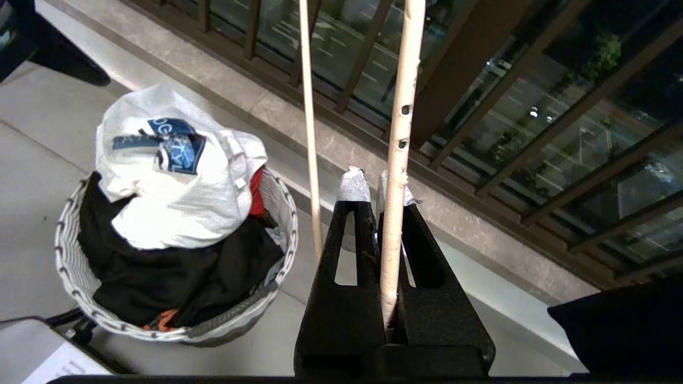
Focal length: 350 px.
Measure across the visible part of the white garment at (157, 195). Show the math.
Actual span ≈ 24.5 cm
Edges: (130, 243), (205, 113)
Span in pixels = √((205 - 130)² + (243 - 113)²) = 150 px
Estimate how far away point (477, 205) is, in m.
0.784
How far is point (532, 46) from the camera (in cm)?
53.6
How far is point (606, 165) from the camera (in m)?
0.617
